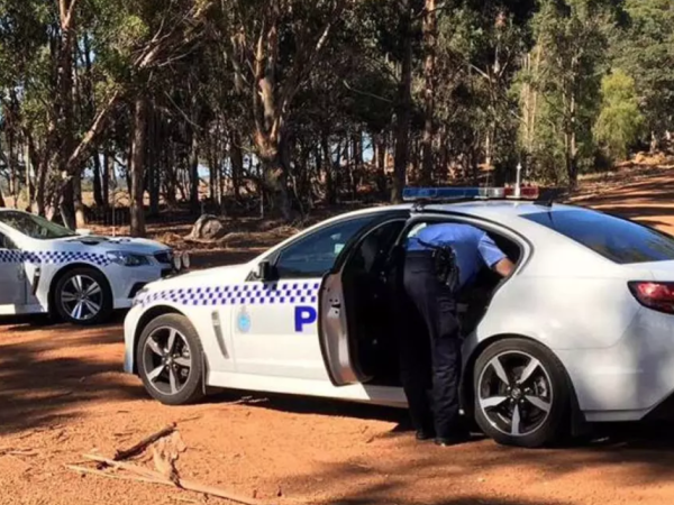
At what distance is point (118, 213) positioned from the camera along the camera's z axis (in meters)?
47.5

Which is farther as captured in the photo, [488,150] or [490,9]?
[488,150]

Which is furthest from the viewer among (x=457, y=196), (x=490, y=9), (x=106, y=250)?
(x=490, y=9)

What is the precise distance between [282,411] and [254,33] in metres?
24.6

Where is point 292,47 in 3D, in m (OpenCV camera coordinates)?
(-1.47, -6.75, 34.25)

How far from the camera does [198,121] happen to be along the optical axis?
43031 mm

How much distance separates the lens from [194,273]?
7.83 meters

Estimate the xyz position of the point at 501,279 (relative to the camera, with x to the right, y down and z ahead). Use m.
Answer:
(0.99, 0.17, 6.35)

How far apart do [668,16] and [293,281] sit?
76101mm

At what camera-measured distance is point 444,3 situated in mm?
38581

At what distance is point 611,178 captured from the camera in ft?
187

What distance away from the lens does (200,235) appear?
29.9m

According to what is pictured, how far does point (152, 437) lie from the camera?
6738 mm

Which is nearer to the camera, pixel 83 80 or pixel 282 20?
pixel 83 80

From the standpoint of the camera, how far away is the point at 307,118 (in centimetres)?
4344

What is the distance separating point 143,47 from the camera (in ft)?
71.5

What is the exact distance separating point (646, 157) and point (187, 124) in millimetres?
39940

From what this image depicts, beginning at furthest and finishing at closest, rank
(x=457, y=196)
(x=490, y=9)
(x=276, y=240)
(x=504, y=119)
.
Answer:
(x=504, y=119), (x=490, y=9), (x=276, y=240), (x=457, y=196)

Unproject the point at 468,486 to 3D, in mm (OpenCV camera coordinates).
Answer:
(726, 1291, 5747)

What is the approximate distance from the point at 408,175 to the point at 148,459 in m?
47.9

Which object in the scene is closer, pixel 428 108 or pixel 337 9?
pixel 337 9

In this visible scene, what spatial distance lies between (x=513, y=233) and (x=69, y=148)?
699 inches

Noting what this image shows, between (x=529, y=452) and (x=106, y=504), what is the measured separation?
97.9 inches
